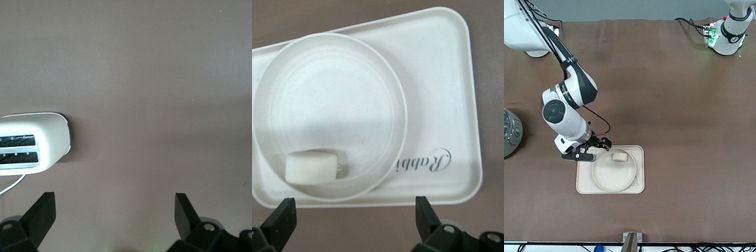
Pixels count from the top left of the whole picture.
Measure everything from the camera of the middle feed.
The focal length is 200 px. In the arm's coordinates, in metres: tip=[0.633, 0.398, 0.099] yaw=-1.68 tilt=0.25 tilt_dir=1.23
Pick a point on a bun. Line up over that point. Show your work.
Bun: at (311, 167)
Going straight down, the gripper lands at: (377, 170)
Error right in the image ≈ -0.078 m
Error up in the image ≈ 0.006 m
Image right, in the arm's axes = (cos(yaw), sin(yaw)) = (cos(-1.68), sin(-1.68)) = (-0.109, -0.994)
Image up, in the arm's axes = (-sin(yaw), cos(yaw)) = (0.994, -0.109)
Move = error right × image right + error up × image up = -0.078 × (-0.109, -0.994) + 0.006 × (0.994, -0.109) = (0.014, 0.077) m
Goal = tip + move = (0.633, 0.398) + (0.014, 0.077) = (0.647, 0.475) m
Length of the move = √(0.014² + 0.077²) = 0.078 m
Already lined up (within 0.02 m)? 0.078 ≥ 0.02, so no
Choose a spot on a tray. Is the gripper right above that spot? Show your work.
Tray: at (447, 78)
Going straight down, the gripper lands at: (377, 170)
Error right in the image ≈ 0.082 m
Error up in the image ≈ 0.109 m
Image right, in the arm's axes = (cos(yaw), sin(yaw)) = (cos(-1.68), sin(-1.68)) = (-0.109, -0.994)
Image up, in the arm's axes = (-sin(yaw), cos(yaw)) = (0.994, -0.109)
Move = error right × image right + error up × image up = 0.082 × (-0.109, -0.994) + 0.109 × (0.994, -0.109) = (0.099, -0.093) m
Goal = tip + move = (0.633, 0.398) + (0.099, -0.093) = (0.732, 0.305) m
Length of the move = √(0.099² + (-0.093)²) = 0.136 m
Lined up (within 0.02 m)? 0.136 ≥ 0.02, so no
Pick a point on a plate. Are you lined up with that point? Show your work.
Plate: at (329, 105)
Going straight down, the gripper lands at: (377, 170)
Error right in the image ≈ -0.062 m
Error up in the image ≈ 0.082 m
Image right, in the arm's axes = (cos(yaw), sin(yaw)) = (cos(-1.68), sin(-1.68)) = (-0.109, -0.994)
Image up, in the arm's axes = (-sin(yaw), cos(yaw)) = (0.994, -0.109)
Move = error right × image right + error up × image up = -0.062 × (-0.109, -0.994) + 0.082 × (0.994, -0.109) = (0.088, 0.053) m
Goal = tip + move = (0.633, 0.398) + (0.088, 0.053) = (0.721, 0.451) m
Length of the move = √(0.088² + 0.053²) = 0.103 m
Lined up (within 0.02 m)? 0.103 ≥ 0.02, so no
